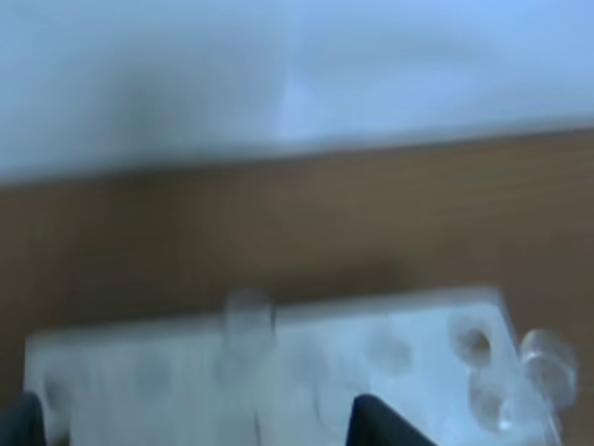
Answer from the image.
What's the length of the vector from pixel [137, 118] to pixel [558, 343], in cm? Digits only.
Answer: 25.0
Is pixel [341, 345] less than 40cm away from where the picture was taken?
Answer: Yes
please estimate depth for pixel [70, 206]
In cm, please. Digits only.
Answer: 35.0
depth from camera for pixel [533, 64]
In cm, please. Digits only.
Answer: 36.2
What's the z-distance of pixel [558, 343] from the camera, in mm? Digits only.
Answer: 344
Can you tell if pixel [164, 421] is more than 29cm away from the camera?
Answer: No
